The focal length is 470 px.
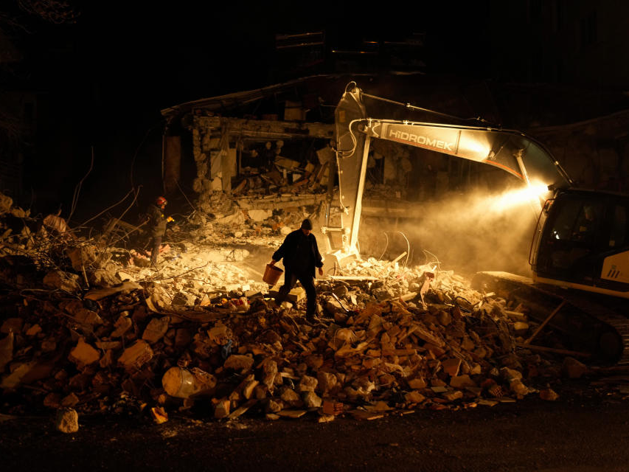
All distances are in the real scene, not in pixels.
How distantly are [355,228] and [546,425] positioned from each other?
4.83 meters

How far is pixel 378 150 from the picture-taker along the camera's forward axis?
1608cm

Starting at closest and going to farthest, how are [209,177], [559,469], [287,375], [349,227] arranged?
[559,469], [287,375], [349,227], [209,177]

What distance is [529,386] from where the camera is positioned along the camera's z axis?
19.4 feet

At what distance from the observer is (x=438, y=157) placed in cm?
1629

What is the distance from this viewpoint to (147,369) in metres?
5.38

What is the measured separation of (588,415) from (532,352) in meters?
2.06

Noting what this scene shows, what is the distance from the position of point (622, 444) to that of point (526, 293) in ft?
14.0

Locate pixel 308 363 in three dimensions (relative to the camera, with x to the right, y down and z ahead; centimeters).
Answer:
(-7, 156, 574)

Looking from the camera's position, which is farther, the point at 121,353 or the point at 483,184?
the point at 483,184

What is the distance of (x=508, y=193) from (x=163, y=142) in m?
9.89

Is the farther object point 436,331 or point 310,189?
point 310,189

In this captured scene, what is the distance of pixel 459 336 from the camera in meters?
6.63

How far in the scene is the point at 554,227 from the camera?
25.7 ft

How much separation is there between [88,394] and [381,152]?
12875 millimetres

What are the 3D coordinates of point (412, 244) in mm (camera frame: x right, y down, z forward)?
(2915, 248, 13932)

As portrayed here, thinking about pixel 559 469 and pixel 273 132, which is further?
pixel 273 132

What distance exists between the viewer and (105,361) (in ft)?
17.6

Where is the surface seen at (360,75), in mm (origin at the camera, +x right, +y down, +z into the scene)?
(1488, -5152, 15004)

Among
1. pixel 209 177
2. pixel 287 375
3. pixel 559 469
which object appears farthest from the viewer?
pixel 209 177

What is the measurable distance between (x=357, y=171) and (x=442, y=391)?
171 inches

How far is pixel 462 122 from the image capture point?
15.9 metres

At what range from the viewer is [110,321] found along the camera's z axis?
19.2ft
